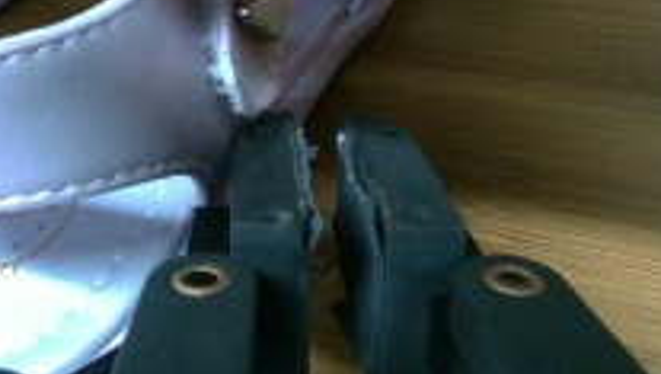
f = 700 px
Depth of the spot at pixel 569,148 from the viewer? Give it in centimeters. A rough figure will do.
13cm

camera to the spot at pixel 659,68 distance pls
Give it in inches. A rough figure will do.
6in

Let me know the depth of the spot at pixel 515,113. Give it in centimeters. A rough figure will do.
14cm

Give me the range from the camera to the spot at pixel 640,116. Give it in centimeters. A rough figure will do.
13cm

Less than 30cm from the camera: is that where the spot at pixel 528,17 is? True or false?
true

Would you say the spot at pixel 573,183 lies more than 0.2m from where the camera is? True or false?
false

